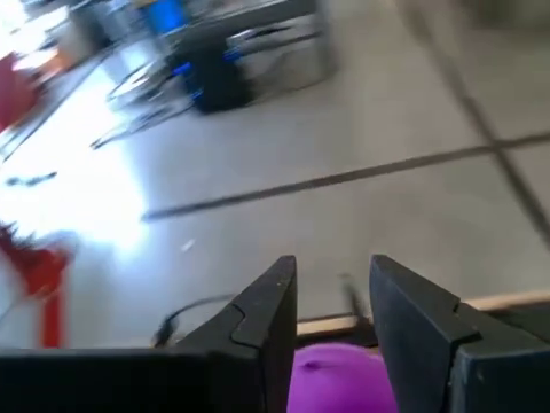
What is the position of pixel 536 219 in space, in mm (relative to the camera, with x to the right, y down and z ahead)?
(1091, 55, 1460)

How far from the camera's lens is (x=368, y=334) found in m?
0.423

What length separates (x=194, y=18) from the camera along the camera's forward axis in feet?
10.424

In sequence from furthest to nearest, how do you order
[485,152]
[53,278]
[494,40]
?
[494,40], [485,152], [53,278]

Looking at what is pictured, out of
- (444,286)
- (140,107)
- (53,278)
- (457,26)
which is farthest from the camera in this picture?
(140,107)

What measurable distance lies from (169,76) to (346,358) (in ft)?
12.521

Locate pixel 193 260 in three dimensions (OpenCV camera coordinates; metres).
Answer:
(-0.412, 0.277, 1.928)

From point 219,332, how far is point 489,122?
91.60 inches

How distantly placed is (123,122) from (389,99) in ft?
7.771

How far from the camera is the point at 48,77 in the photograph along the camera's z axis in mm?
4292

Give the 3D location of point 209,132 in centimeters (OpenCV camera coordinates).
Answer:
(-49.6, -56.4, 288.5)

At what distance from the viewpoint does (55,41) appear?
4.430 metres

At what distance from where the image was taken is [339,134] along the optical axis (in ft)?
7.698

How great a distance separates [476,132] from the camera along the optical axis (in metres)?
1.958

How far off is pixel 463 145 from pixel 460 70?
0.849m

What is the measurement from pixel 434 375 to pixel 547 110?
2419mm

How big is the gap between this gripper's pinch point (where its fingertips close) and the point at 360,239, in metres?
1.619

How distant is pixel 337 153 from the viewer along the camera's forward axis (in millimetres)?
2214

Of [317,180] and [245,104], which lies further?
[245,104]

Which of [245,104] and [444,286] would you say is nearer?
[444,286]

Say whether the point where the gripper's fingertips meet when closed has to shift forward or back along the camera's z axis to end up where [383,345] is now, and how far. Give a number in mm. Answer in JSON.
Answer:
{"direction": "back", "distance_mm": 17}

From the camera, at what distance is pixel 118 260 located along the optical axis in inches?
83.33

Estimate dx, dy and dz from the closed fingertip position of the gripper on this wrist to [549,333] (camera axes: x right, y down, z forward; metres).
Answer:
(0.267, 0.113, 0.255)

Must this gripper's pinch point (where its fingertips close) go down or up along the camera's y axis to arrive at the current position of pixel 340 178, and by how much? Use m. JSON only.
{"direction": "up", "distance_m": 0.174}

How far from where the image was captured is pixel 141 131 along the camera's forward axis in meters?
3.255

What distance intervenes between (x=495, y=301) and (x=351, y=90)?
2.521m

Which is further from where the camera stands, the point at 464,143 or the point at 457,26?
the point at 457,26
